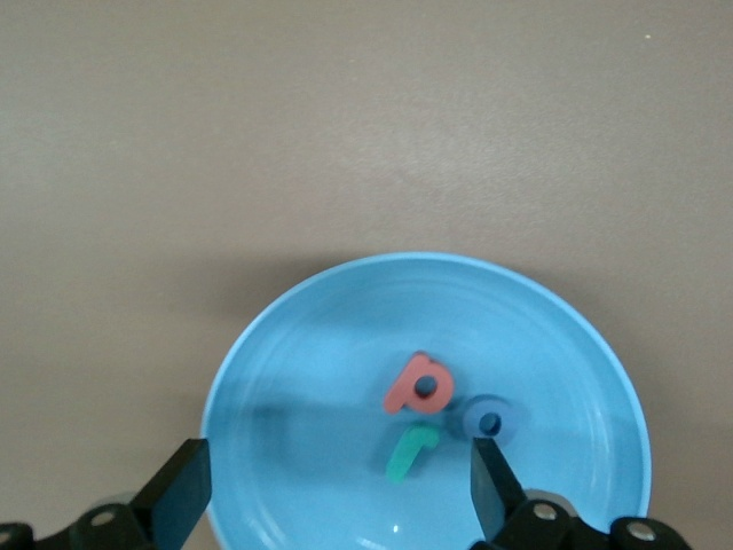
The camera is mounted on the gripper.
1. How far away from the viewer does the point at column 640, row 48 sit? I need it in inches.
Roughly 7.3 inches.
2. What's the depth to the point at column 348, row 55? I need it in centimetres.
Roughly 19.8 centimetres.
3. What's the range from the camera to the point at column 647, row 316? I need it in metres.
Roughly 0.200 metres.
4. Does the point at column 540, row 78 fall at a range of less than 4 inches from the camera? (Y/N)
N.
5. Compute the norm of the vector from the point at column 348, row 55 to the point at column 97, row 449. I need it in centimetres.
Roughly 23.7 centimetres.
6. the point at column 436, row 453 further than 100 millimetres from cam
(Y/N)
Y.
